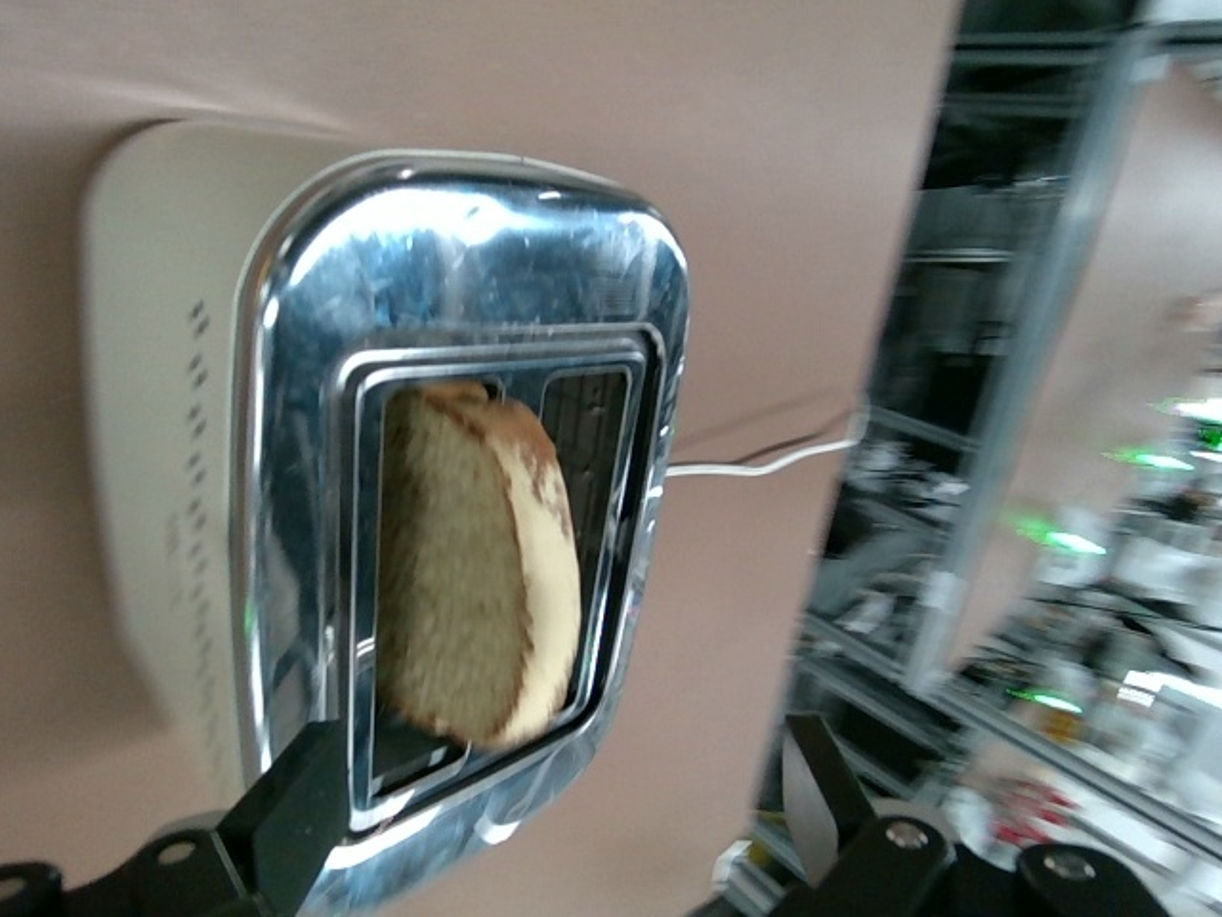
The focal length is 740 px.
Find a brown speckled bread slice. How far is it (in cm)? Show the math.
Position in the image: (474, 566)
Edge pixels: (479, 383), (479, 747)
Apparent size = 747 - 383 = 364 px
True size ≈ 10.9 cm
Distance from the camera = focal length · true size / apparent size = 740 · 10.9 / 364 = 22.2 cm
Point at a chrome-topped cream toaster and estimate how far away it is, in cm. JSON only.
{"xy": [287, 459], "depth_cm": 17.2}
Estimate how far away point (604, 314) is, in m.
0.224
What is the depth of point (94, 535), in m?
0.308
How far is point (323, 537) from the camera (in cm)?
18.5
